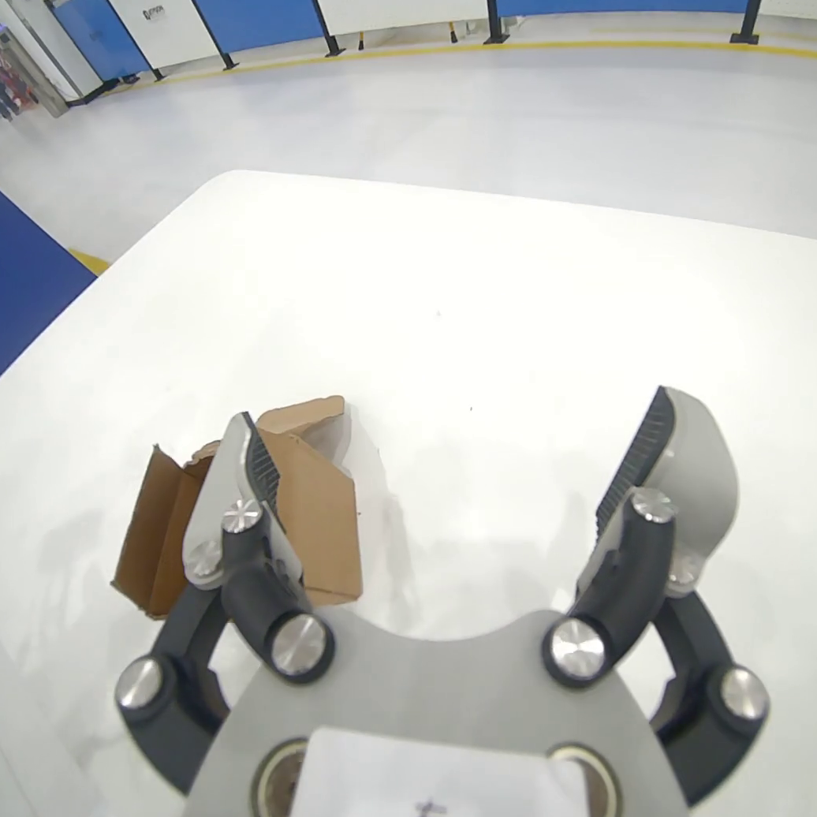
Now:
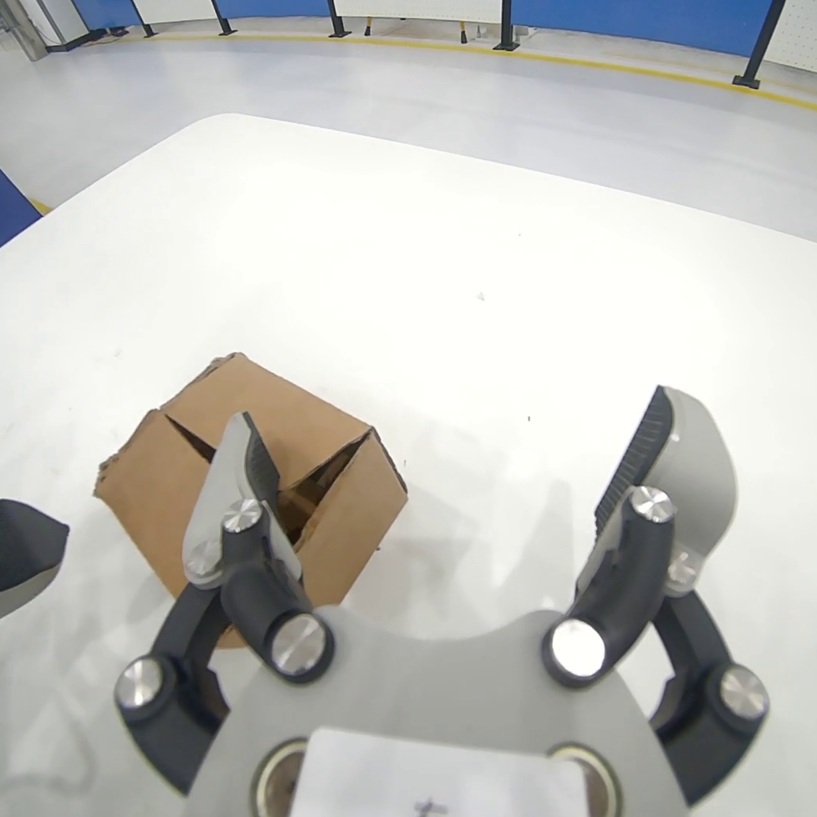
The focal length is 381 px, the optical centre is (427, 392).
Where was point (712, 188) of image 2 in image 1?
[714, 156]
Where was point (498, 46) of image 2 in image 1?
[487, 40]
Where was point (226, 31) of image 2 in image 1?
[229, 66]
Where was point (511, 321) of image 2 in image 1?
[455, 333]
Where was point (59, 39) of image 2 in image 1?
[77, 94]
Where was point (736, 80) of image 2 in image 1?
[733, 38]
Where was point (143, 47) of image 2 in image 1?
[156, 91]
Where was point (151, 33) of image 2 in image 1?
[160, 77]
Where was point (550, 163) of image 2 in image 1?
[546, 152]
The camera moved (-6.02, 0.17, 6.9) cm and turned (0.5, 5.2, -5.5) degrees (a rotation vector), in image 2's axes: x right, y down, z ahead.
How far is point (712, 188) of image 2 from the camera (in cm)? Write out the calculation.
In image 1: (714, 156)
Lens distortion: too large to triangulate
Depth by eye ≈ 139.5 cm
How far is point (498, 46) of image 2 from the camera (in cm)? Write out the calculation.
In image 1: (487, 40)
Lens distortion: too large to triangulate
Depth by eye ≈ 229.3 cm
